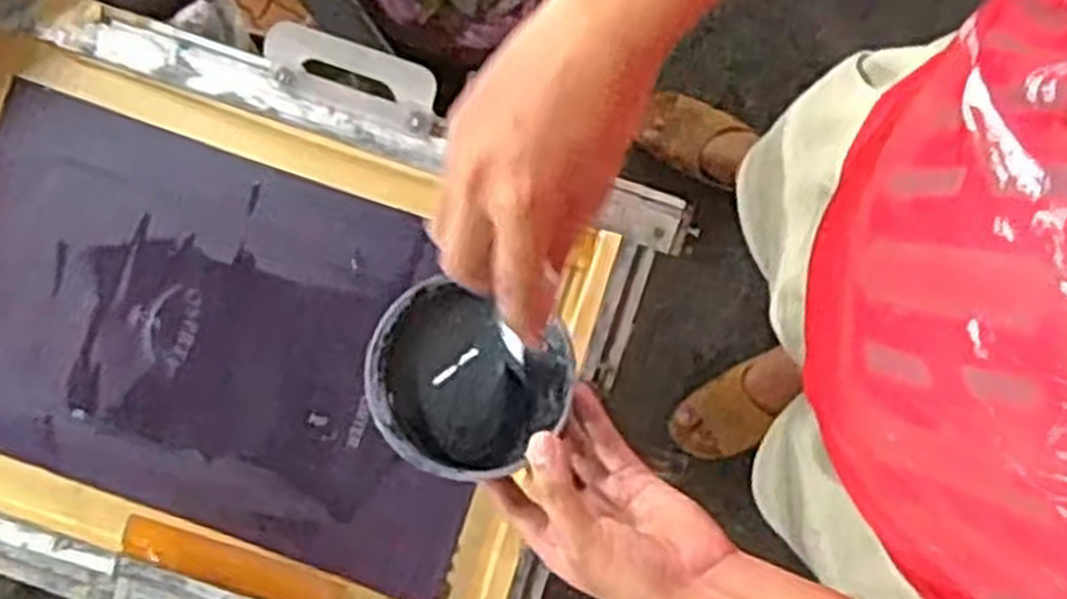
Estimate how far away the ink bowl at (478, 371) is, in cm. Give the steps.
Opposite edges: (362, 379), (575, 379)
Physical size ≈ 12.1 cm
Apparent size = 575 - 362 = 213 px
Focal length ≈ 1030 px
Distance = focal length · physical size / apparent size = 1030 · 12.1 / 213 = 58.5 cm
